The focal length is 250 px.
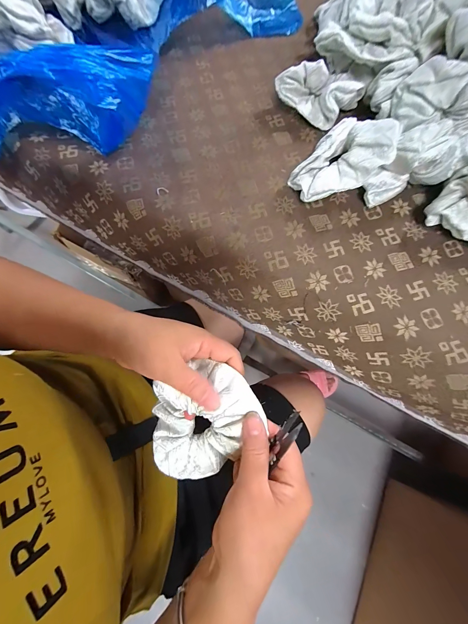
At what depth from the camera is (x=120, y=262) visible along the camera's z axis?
101.7cm

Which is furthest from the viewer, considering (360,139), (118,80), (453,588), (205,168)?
(453,588)

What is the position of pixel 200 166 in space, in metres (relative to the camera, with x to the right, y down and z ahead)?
(-0.040, -0.174, 0.306)

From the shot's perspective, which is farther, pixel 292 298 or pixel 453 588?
pixel 453 588

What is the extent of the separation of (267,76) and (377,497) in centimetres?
112.5

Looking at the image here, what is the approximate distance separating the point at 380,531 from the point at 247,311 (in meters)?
0.925

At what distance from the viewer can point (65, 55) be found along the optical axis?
0.197m

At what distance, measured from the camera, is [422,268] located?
0.881 feet

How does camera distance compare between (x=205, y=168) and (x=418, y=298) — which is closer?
(x=418, y=298)

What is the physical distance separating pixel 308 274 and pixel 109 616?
298 millimetres

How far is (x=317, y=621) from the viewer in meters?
0.765

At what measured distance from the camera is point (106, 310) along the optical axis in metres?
0.229

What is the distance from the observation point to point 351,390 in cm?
102.0

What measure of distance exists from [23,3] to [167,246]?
1.080ft

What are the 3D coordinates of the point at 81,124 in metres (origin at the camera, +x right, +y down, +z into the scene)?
(-0.189, -0.231, 0.314)

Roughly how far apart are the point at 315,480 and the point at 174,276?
0.894 m

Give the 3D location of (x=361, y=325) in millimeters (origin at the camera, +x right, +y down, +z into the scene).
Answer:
(126, 14, 252)

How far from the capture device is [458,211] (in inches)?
9.87

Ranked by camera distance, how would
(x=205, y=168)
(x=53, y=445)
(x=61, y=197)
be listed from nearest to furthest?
(x=53, y=445) < (x=205, y=168) < (x=61, y=197)

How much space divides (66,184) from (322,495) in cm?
108.1

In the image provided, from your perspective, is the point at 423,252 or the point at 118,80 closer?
the point at 118,80

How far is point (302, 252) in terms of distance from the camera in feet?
0.885

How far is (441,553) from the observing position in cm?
62.0
